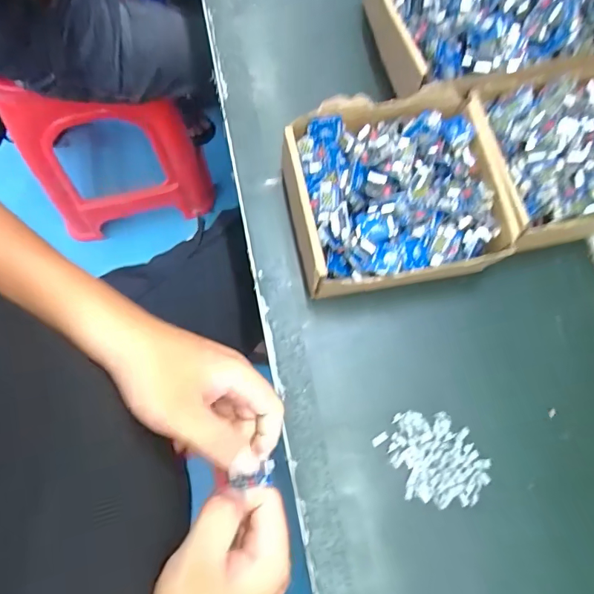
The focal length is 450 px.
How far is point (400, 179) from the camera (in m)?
0.35
